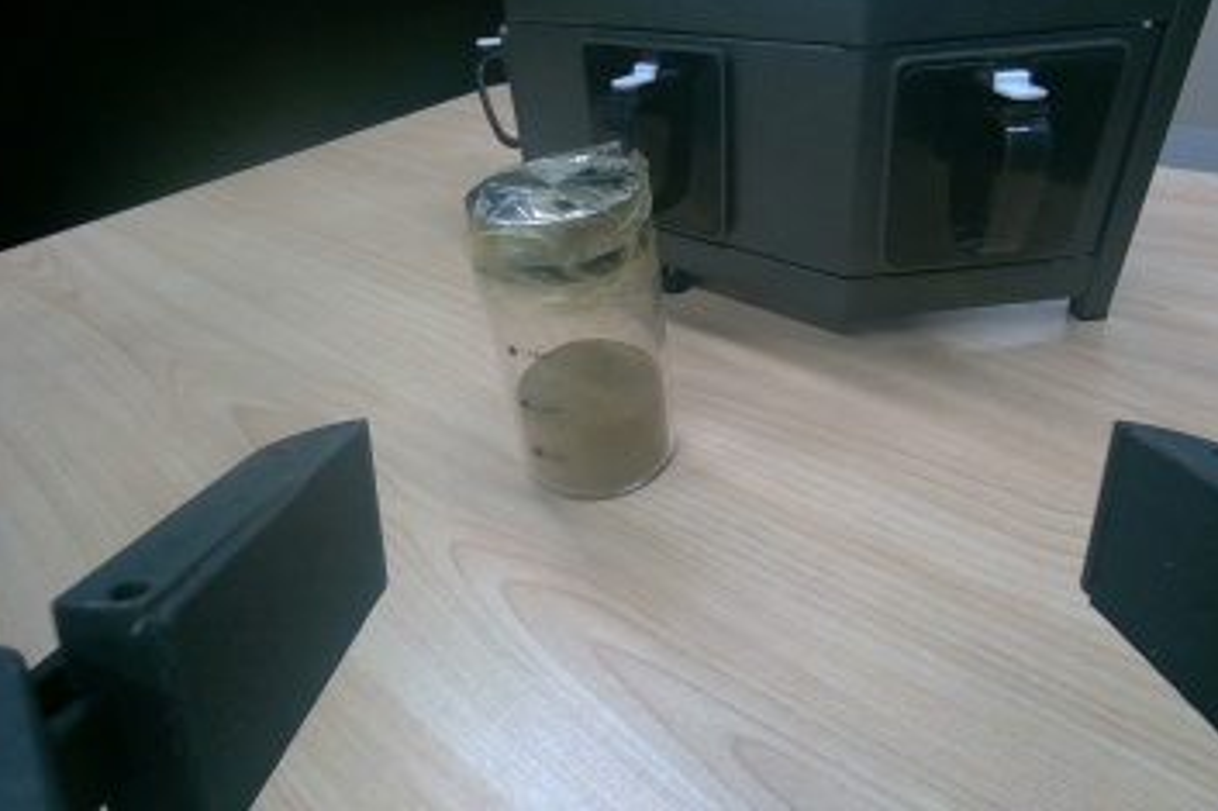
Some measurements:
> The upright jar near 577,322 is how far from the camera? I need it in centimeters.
22.5cm
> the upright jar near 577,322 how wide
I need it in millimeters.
52mm
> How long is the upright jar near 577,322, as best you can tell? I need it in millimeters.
113mm
